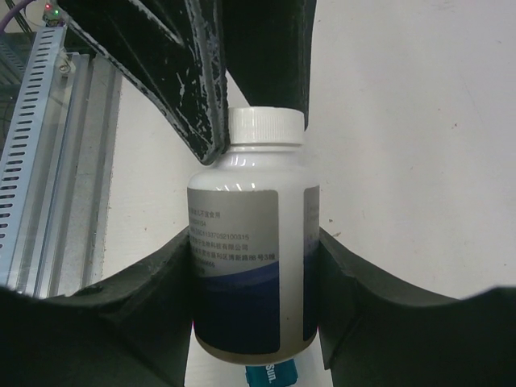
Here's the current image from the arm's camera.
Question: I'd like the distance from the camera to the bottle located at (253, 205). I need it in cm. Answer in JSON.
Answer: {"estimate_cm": 9.9}

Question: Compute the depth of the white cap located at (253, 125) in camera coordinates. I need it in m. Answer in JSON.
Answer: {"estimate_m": 0.101}

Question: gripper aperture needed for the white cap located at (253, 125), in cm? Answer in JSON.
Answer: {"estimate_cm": 1.2}

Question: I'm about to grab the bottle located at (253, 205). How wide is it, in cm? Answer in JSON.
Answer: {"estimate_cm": 4.7}

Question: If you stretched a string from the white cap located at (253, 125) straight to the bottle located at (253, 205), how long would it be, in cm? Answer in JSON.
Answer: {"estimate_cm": 2.6}

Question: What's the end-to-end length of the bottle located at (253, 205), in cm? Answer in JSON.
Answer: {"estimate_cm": 8.6}

